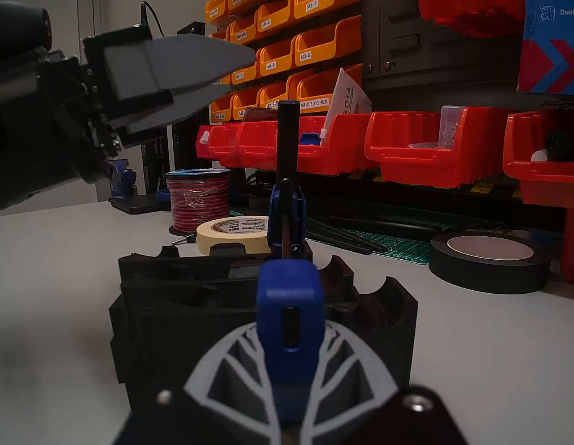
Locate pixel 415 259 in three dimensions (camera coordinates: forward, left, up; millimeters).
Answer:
(366, -136, -39)

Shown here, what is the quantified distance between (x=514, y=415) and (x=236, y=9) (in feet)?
2.574

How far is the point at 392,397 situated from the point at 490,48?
489 millimetres

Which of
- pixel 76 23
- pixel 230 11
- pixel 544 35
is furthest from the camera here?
pixel 76 23

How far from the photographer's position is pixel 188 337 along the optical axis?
0.136 meters

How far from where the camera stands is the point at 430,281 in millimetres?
313

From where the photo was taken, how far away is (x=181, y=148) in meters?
0.830

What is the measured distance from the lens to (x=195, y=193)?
47.7cm

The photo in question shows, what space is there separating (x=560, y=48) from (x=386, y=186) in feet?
1.403

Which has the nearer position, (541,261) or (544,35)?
(544,35)

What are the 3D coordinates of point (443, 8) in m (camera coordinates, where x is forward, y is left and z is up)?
(0.318, -0.152, 0.209)

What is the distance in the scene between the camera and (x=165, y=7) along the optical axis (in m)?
1.344

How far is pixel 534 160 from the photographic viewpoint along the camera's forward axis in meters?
0.253

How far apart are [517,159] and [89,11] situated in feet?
8.205

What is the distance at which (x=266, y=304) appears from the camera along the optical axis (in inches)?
4.29

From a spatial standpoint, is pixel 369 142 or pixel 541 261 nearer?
pixel 541 261

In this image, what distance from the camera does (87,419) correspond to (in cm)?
15.9

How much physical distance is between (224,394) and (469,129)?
0.985ft

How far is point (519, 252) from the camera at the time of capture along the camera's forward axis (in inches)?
12.00

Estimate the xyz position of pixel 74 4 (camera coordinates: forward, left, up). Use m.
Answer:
(1.874, 1.264, 1.303)

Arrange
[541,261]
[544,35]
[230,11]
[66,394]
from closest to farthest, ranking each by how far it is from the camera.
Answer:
[66,394], [544,35], [541,261], [230,11]

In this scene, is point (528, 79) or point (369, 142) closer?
point (528, 79)

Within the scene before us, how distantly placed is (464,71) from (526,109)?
97 millimetres
